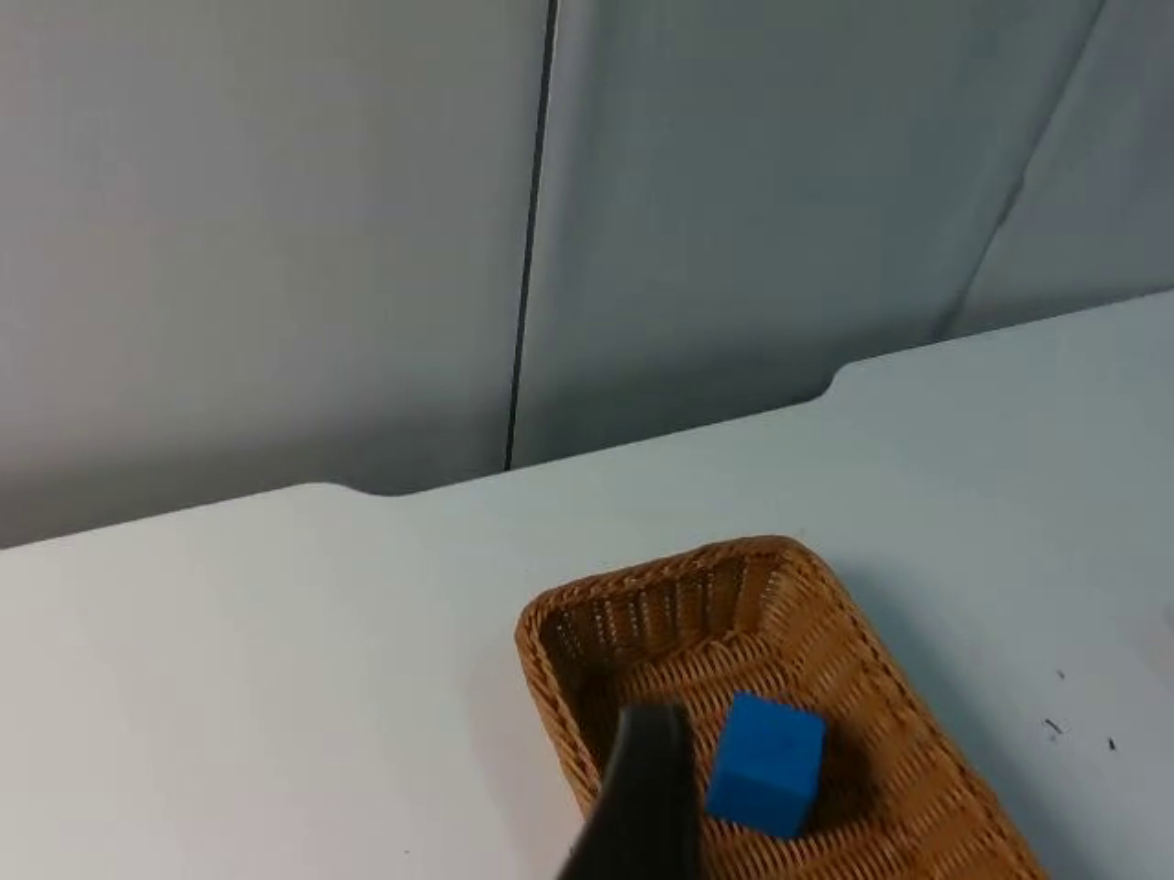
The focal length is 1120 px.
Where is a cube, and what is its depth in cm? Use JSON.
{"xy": [767, 765], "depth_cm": 57.2}
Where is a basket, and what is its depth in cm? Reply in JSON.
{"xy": [551, 670], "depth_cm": 59.5}
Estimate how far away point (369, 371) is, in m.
0.74
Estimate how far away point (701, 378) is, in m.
0.89
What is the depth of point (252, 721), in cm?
62.7
